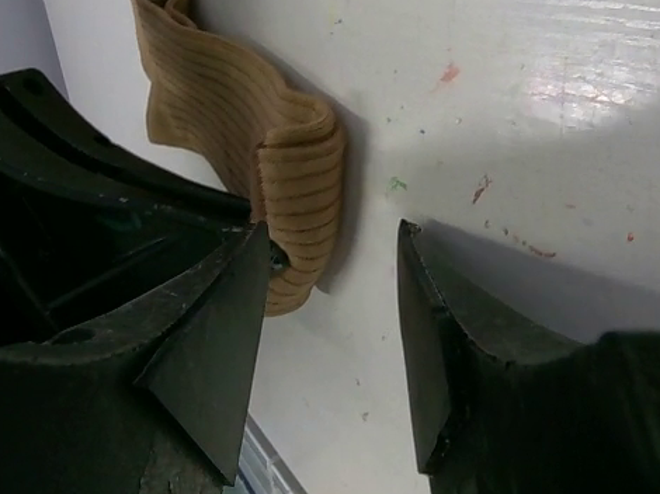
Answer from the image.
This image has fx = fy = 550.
Q: On which side, left or right, of the fingers is the tan sock?
A: left
Q: What's the approach-axis offset to the tan sock from the fingertips? [m]
A: 0.025
